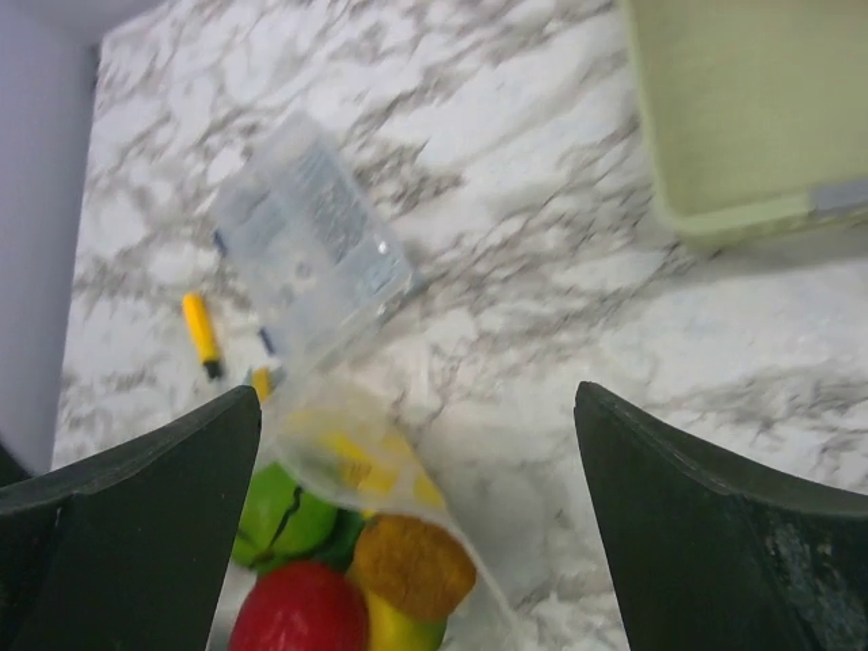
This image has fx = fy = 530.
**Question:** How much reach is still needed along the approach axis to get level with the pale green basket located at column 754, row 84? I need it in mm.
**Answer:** 253 mm

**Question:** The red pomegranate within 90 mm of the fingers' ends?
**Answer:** No

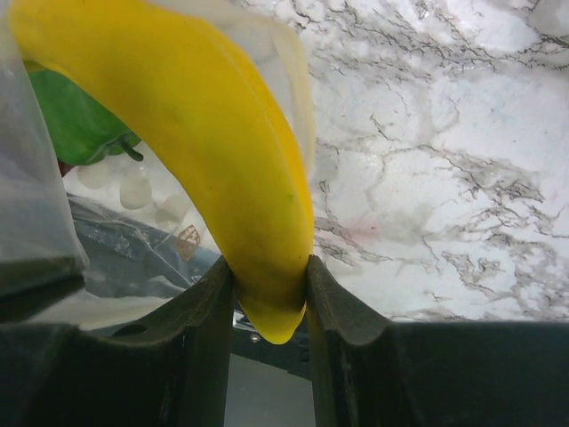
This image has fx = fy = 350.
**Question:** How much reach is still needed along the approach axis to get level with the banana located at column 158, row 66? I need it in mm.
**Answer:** 6 mm

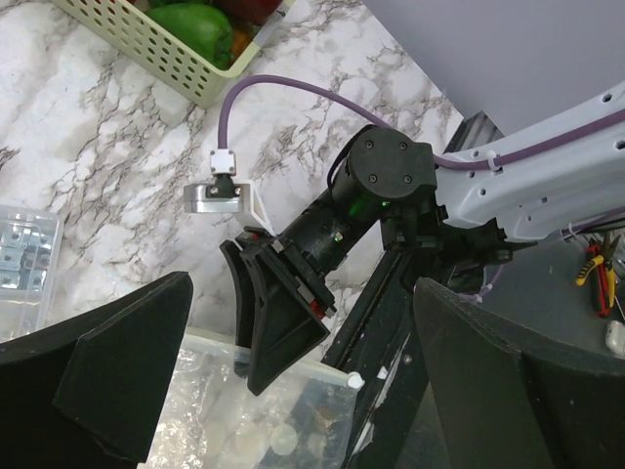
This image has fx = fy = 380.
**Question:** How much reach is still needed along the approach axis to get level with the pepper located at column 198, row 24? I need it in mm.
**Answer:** 326 mm

